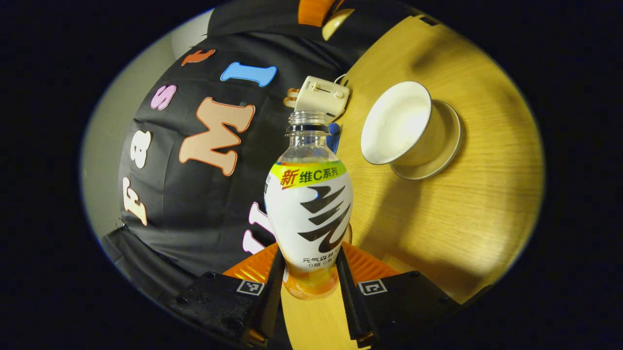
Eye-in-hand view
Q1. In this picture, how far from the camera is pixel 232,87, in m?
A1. 0.648 m

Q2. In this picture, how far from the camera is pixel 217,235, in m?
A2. 0.655 m

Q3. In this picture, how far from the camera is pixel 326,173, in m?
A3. 0.082 m

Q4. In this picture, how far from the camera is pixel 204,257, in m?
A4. 0.610 m

